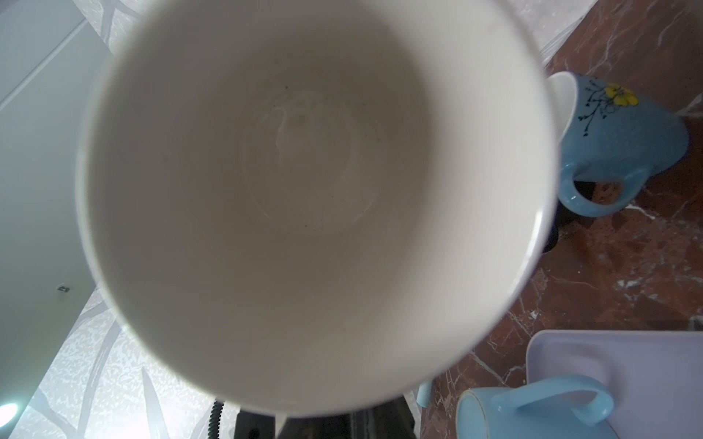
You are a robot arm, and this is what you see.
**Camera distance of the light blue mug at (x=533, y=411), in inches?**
8.3 in

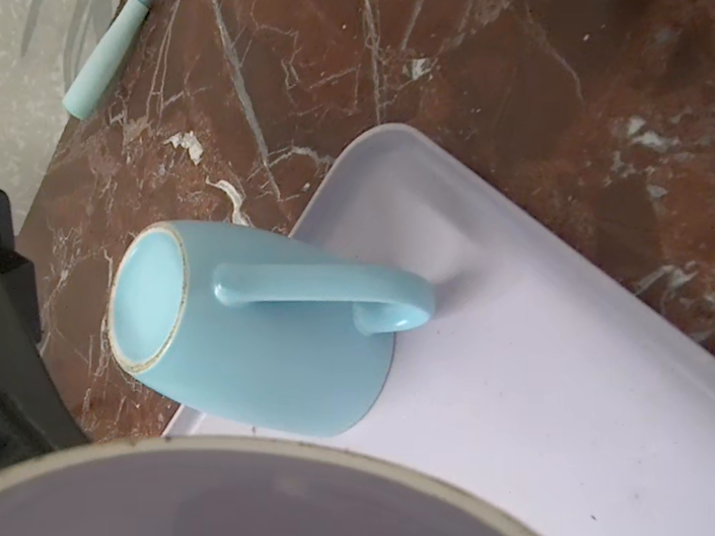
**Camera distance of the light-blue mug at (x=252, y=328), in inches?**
10.1 in

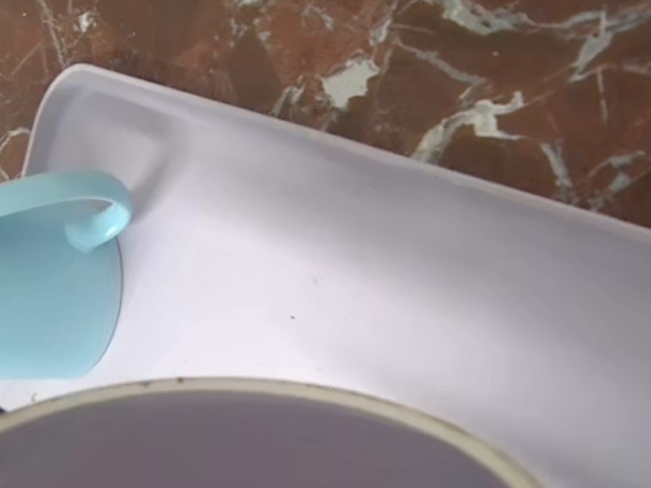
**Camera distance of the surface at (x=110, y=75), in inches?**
11.6 in

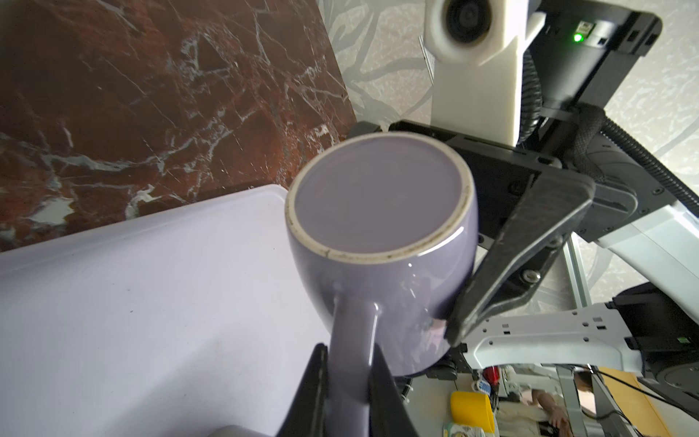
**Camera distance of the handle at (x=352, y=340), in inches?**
3.0 in

